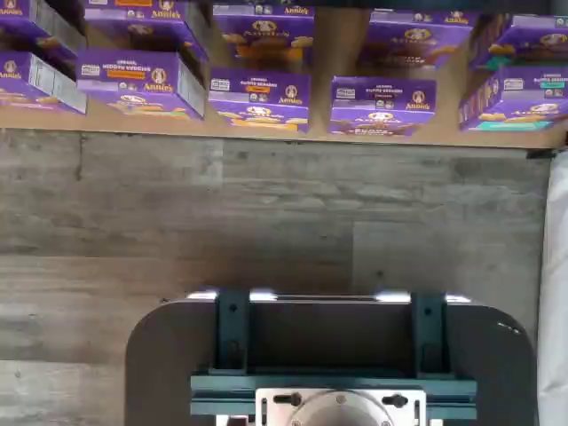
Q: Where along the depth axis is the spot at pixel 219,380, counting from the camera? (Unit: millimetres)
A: 612 mm.
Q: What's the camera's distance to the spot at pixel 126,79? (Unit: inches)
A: 29.2 in.
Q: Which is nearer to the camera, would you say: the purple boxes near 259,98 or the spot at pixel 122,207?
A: The purple boxes near 259,98.
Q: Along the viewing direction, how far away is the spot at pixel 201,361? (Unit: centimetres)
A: 67.9 cm.
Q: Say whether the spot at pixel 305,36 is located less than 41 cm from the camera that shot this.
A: No.
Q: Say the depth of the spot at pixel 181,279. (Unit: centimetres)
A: 102.8 cm.
